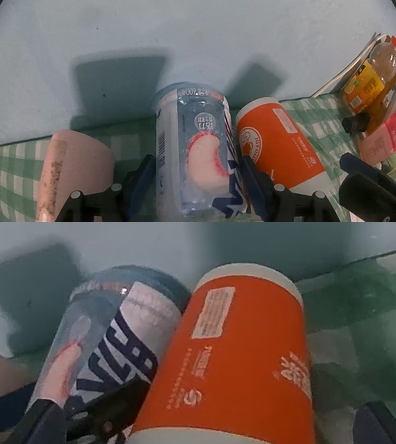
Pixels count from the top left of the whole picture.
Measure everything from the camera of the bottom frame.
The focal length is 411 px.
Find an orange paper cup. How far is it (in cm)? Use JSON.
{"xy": [245, 391], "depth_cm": 13.8}
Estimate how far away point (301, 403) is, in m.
0.144
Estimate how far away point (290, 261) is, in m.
0.246
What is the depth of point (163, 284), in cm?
25.7
